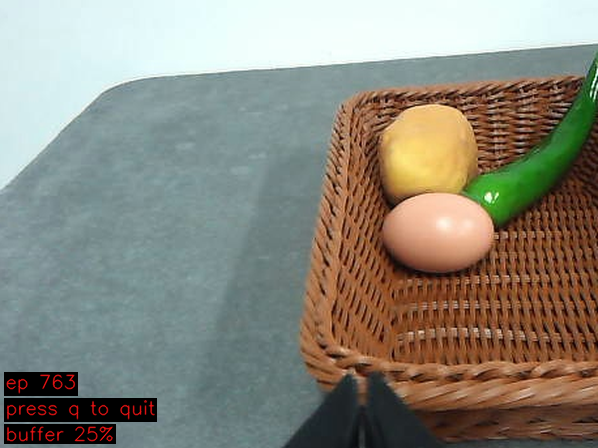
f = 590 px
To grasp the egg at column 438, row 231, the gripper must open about 1.6 inches.
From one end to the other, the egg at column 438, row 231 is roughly 2.3 inches.
